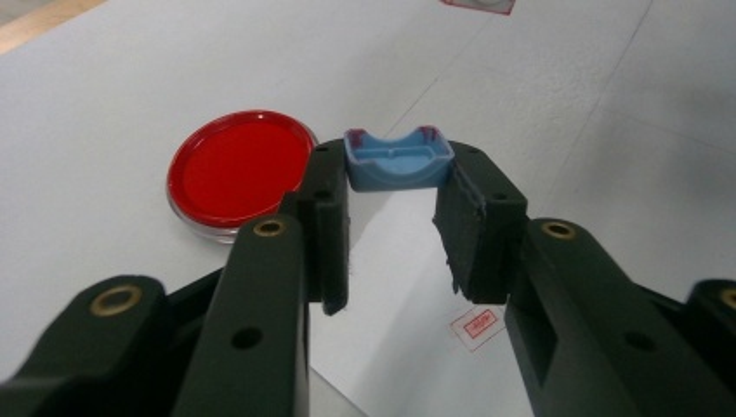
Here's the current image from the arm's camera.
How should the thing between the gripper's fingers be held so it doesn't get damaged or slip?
Grip it gently but evenly from both sides, since it is small and squeezing hard could make it pop out.
Depth check: is the red-printed label at pixel [476, 324] in front of the point at [275, 77] from the camera's point of view?
yes
Work out how far the point at [450, 32] is from the camera's viewpoint. Use centimetres.
27.5 cm
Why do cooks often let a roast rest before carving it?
Resting helps the meat hold on to its juices when it's cut.
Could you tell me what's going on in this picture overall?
A dark two-fingered gripper is holding a small light-blue plastic piece above a white surface. A shallow round red dish sits to the left, and a small rectangle with a red print lies below the gripper. Part of another red-edged item shows at the top.
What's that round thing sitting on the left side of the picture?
A shallow red dish with a clear rim
Which one is deeper in the image, the point at [552, 39] or the small light-blue plastic cap at pixel [398, 158]?
the point at [552, 39]
